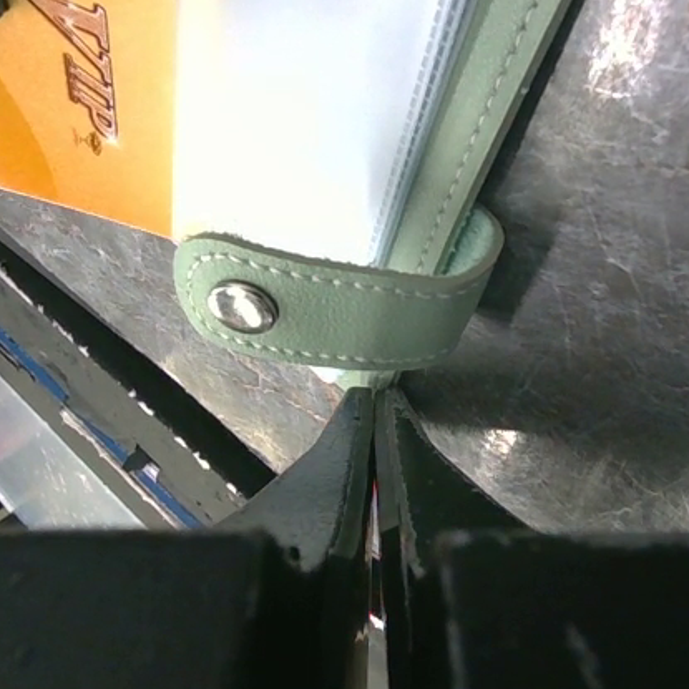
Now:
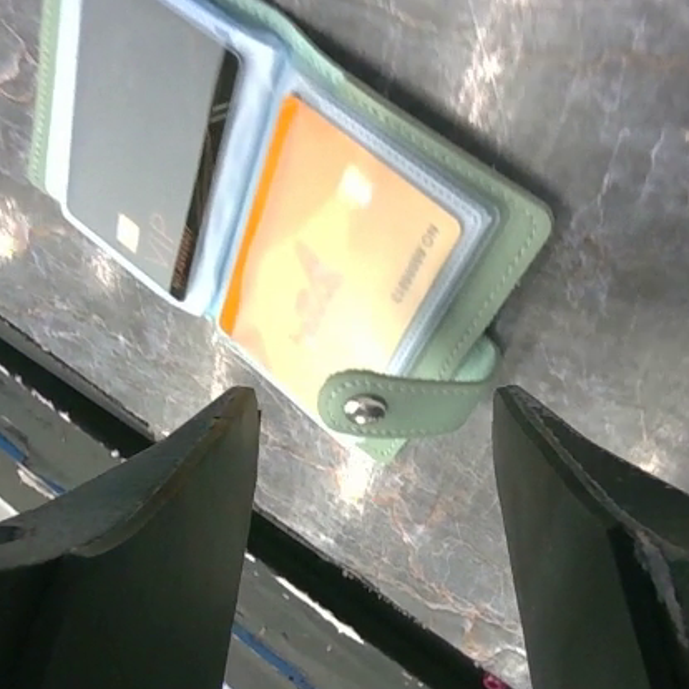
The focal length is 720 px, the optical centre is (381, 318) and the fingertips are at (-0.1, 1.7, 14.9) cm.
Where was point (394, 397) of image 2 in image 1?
[286, 290]
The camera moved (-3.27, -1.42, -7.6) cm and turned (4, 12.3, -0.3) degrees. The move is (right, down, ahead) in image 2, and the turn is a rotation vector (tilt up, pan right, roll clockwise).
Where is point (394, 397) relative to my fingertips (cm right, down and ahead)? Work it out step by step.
Match in image 1: (286, 290)
Lens distortion: small
With the camera's turn undone = (286, 290) rotated by (-4, -12.3, 0.3) degrees = (122, 339)
Disparity in x = 122 - 394 = -272 px
Pixels from centre = 122 - 381 = -259 px
Depth = (focal length * move right - pixels from centre * move ahead) / disparity = (720 * (-3.27) - (-259) * (-7.6)) / (-272) = (-2354.4 - 1968.4) / (-272) = -4322.8 / (-272) = 15.9 cm
Right of the camera = (x - centre x) * depth / focal length = (394 - 381) * 15.9 / 720 = 0.3 cm
Down from the camera = (y - centre y) * depth / focal length = (397 - 318) * 15.9 / 720 = 1.7 cm
Offset = (right, down, depth) - fingertips = (0.3, 1.7, 15.9) - (-0.1, 1.7, 14.9) = (0.4, 0.0, 1.0) cm
Between the fingers? maybe
